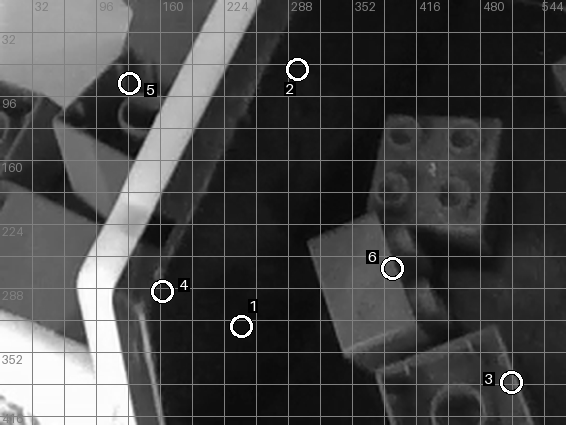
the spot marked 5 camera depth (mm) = 215
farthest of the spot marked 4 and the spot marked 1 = spot marked 1
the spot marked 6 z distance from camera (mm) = 193
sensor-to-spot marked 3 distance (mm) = 181
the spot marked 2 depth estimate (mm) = 184
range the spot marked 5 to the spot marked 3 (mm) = 121
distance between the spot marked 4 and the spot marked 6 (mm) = 57
